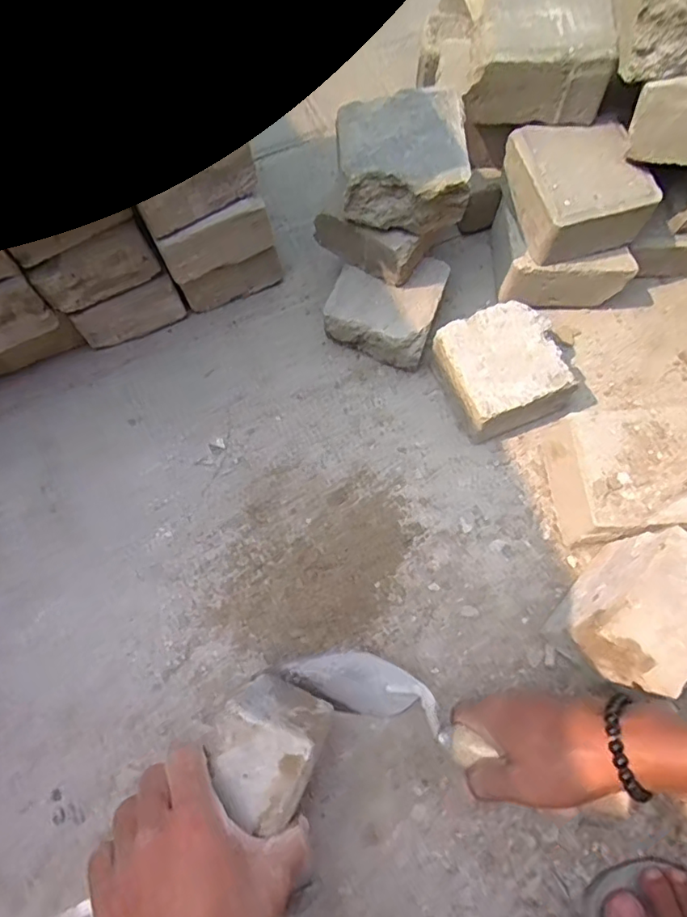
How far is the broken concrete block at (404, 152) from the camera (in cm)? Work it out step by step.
Edges: (413, 88), (413, 234)
Real size ≈ 12.6 cm
Size in the image = 234 - 88 = 146 px
Focal length ≈ 560 px
Distance = focal length × real size / size in the image = 560 × 12.6 / 146 = 48.3 cm
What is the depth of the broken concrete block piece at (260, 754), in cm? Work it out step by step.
Edges: (299, 687), (232, 821)
Real size ≈ 10.1 cm
Size in the image = √((299 - 232)² + (821 - 687)²) = 150 px
Distance = focal length × real size / size in the image = 560 × 10.1 / 150 = 37.7 cm
